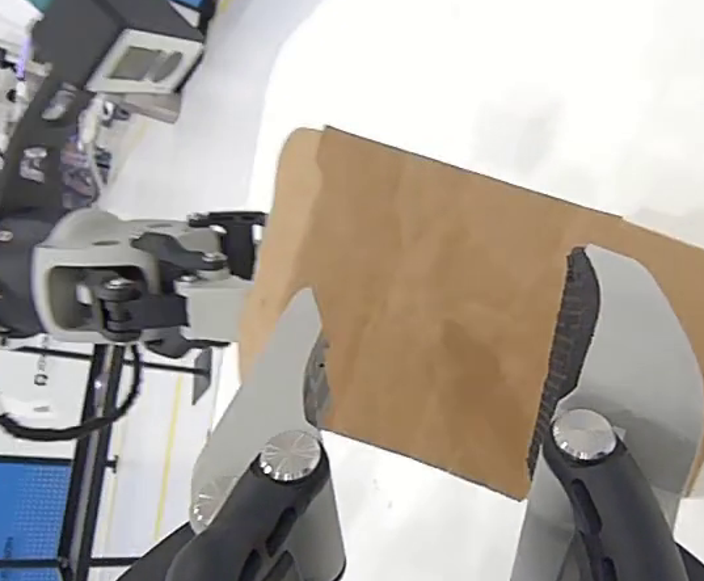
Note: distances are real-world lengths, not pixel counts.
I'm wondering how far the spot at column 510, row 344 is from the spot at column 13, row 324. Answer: 21.6 cm.
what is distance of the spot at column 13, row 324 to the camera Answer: 28.9 cm.
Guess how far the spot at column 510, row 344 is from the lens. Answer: 17.9 cm.
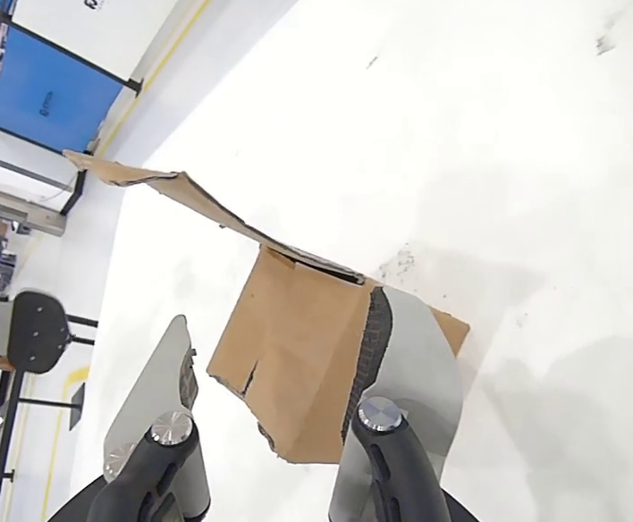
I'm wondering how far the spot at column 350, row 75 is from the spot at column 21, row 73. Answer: 384.9 cm.
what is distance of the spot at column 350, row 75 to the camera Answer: 35.1 cm.
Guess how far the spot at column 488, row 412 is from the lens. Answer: 19.7 cm.
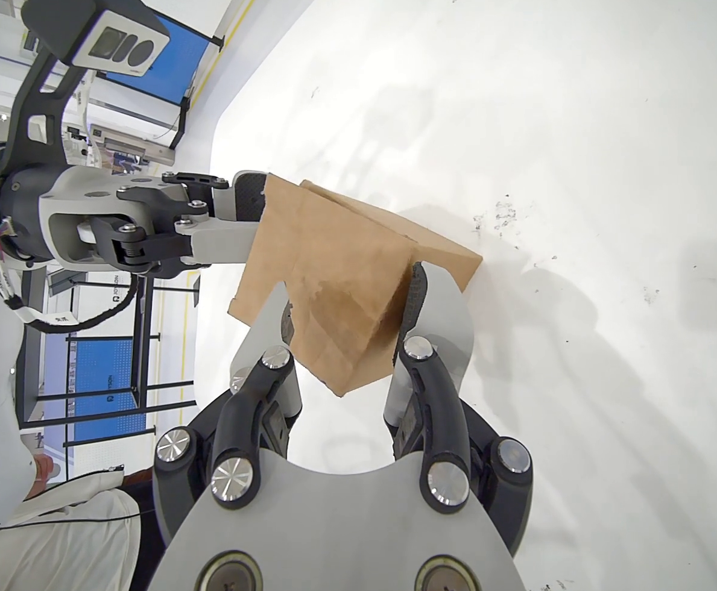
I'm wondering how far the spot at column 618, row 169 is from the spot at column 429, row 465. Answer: 15.7 cm.
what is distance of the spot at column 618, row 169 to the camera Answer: 12.5 cm.
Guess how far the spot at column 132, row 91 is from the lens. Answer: 298.5 cm.
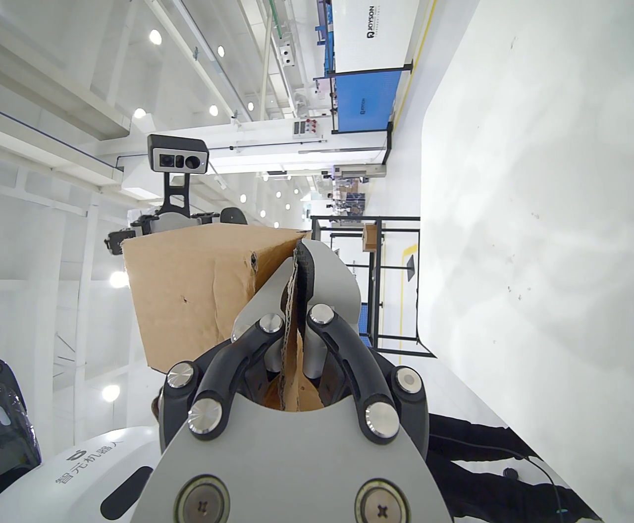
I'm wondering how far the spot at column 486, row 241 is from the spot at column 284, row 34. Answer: 556.1 cm.
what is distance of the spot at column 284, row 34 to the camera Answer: 413.4 cm.
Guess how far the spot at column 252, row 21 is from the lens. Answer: 400.9 cm.
